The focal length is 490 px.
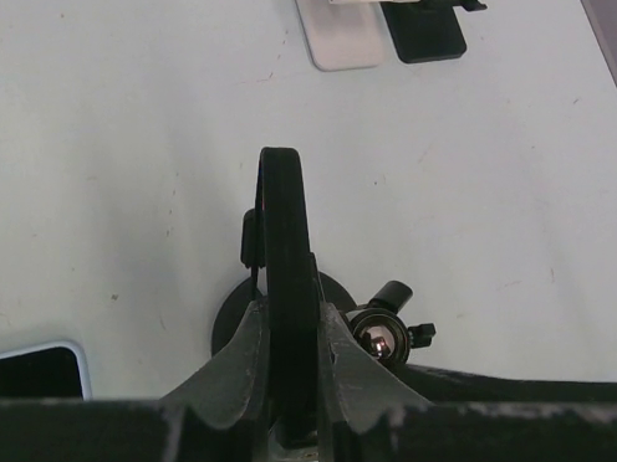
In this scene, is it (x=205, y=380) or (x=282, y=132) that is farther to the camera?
(x=282, y=132)

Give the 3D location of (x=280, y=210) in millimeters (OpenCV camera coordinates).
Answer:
(-8, -6, 138)

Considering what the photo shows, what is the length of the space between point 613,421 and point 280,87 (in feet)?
1.29

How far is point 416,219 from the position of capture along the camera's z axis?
408mm

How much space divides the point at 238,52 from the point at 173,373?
256mm

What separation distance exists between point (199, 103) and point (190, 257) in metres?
0.12

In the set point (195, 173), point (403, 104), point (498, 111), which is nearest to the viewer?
point (195, 173)

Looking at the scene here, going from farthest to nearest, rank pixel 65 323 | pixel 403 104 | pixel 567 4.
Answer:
pixel 567 4 → pixel 403 104 → pixel 65 323

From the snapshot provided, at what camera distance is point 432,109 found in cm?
44.0

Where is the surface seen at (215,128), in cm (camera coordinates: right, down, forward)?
(-7.2, -7.9, 37.8)

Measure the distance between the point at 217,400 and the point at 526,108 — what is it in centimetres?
47.9

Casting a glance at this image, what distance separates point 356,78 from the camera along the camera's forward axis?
42.6cm

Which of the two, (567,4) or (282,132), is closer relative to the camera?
(282,132)

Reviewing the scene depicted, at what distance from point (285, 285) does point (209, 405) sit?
0.05m

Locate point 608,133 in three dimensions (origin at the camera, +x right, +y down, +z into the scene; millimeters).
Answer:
(305, -99, 496)

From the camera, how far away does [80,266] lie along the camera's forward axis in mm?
326

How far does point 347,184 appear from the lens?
0.40 meters

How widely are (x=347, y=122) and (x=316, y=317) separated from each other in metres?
0.31

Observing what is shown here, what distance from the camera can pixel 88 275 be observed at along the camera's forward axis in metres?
0.33

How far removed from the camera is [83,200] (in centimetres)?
33.7

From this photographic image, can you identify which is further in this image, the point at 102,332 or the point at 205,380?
the point at 102,332

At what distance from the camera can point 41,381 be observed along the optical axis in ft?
0.96

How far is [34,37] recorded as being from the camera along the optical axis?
0.36m
